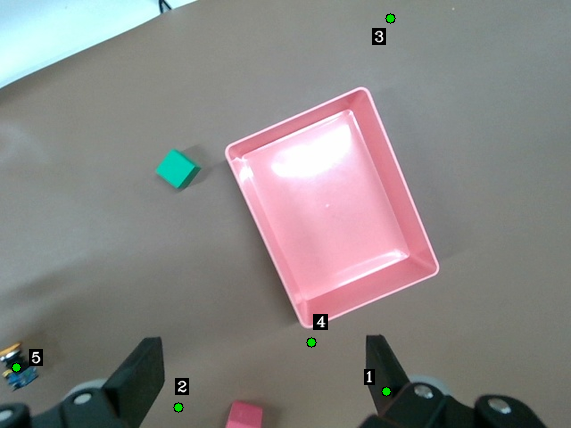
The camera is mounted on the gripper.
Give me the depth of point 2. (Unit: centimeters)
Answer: around 67.4 cm
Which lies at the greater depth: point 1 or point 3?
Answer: point 3
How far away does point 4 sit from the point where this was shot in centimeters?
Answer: around 65.9 cm
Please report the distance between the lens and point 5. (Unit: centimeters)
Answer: around 63.5 cm
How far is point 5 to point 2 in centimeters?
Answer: around 30.6 cm
